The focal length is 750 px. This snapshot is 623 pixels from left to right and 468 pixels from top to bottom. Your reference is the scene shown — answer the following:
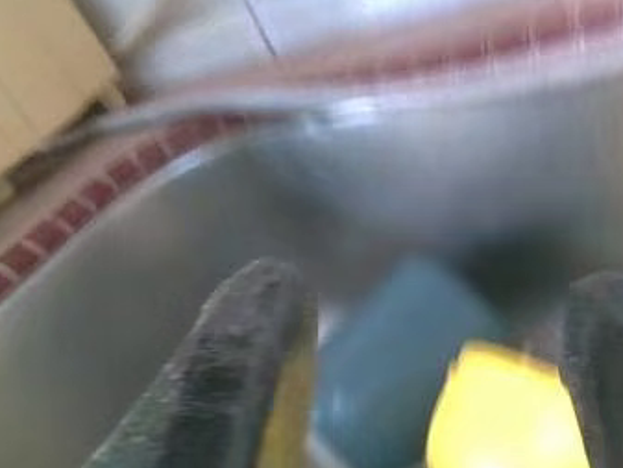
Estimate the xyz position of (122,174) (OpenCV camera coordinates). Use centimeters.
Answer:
(-10.3, -3.3, 42.6)

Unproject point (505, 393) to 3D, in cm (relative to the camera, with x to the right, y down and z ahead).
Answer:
(5.9, 4.8, 22.1)

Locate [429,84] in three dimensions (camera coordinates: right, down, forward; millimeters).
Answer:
(49, -62, 306)

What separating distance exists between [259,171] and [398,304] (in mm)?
118

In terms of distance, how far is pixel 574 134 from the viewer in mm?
279

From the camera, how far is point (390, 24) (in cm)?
39.6

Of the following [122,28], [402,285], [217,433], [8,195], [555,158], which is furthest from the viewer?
[122,28]

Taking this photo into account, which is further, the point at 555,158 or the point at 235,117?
the point at 235,117

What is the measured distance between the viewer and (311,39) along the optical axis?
0.444 metres

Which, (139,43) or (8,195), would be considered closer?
(8,195)

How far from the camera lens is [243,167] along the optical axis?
405mm

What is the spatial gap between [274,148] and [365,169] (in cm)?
5.5

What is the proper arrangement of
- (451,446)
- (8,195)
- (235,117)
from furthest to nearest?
(8,195), (235,117), (451,446)

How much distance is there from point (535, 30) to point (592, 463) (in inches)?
9.36

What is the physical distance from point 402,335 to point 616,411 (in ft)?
0.784

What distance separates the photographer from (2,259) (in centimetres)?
39.0

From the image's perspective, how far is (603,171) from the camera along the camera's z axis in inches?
11.10

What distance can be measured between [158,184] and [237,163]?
47 millimetres

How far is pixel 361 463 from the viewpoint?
0.306m

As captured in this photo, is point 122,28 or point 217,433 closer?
point 217,433

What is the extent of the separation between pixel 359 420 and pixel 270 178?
148mm

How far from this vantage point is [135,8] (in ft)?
1.667

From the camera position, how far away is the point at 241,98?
396 millimetres
